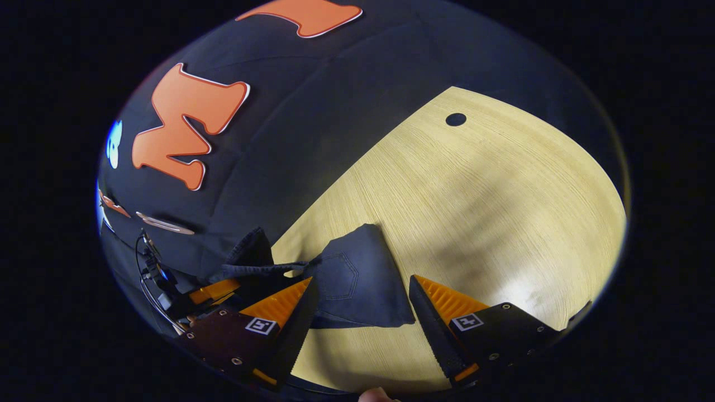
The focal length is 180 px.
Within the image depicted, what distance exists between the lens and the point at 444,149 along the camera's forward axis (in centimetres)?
33.9

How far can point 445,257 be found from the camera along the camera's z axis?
25.4cm

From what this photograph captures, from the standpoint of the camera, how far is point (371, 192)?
0.443 m

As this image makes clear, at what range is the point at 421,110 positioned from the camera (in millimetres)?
441

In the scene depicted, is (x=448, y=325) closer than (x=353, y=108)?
Yes

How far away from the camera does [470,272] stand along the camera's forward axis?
0.702ft

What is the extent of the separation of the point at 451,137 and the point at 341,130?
0.273 metres

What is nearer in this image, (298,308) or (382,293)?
(298,308)

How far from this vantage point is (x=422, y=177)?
353mm

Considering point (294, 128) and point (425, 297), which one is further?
point (294, 128)

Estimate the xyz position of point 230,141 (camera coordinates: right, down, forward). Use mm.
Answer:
(-300, -171, 314)

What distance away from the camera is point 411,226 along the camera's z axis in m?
0.325

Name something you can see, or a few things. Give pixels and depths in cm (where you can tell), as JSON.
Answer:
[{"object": "blue jeans", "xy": [357, 284], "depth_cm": 30.3}, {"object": "lifted cuffs", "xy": [256, 262]}]

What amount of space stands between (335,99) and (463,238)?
41.2 cm

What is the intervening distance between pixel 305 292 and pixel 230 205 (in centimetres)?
54.0

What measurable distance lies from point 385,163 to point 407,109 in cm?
20.6

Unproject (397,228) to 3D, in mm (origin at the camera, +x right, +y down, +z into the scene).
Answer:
(78, 52, 345)

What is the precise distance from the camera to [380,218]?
39.0cm
